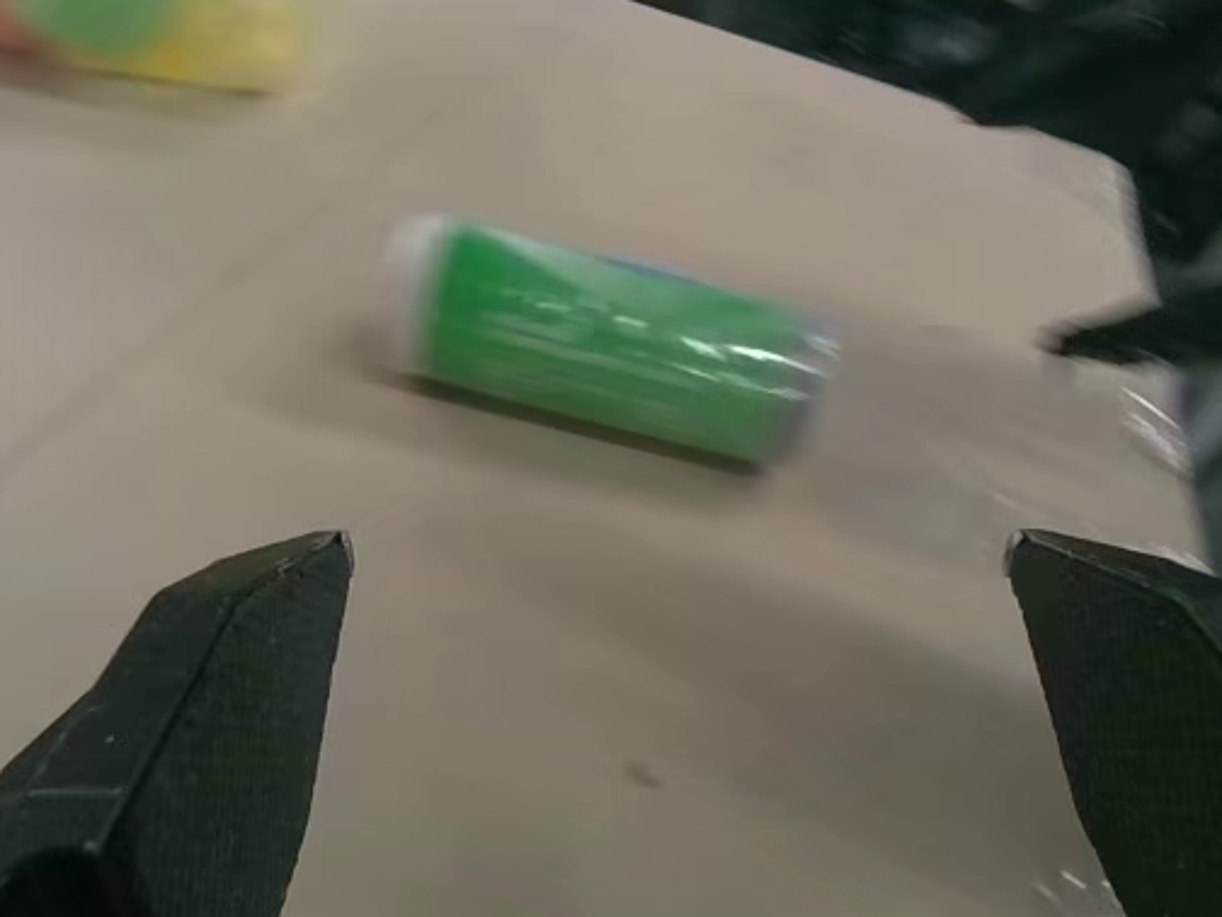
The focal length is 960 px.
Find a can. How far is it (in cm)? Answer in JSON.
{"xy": [612, 343], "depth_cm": 29.2}
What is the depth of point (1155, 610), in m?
0.077
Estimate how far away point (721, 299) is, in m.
0.306
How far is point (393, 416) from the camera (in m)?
0.296
